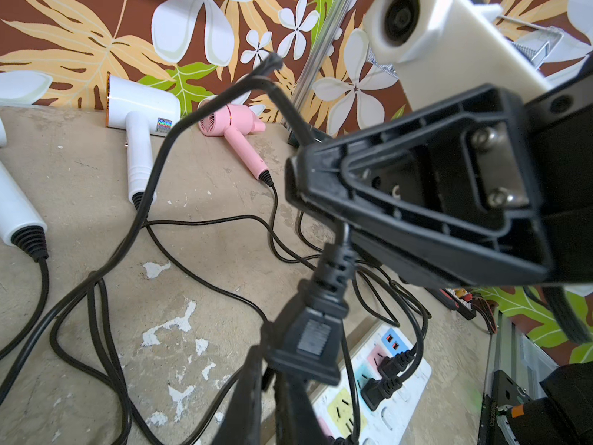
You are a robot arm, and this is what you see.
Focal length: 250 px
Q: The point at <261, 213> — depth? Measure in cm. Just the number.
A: 43.6
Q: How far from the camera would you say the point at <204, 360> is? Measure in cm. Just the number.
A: 24.0
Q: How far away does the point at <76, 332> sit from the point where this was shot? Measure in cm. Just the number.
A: 20.0
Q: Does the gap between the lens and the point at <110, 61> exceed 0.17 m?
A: Yes
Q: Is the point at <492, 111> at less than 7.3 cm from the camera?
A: No
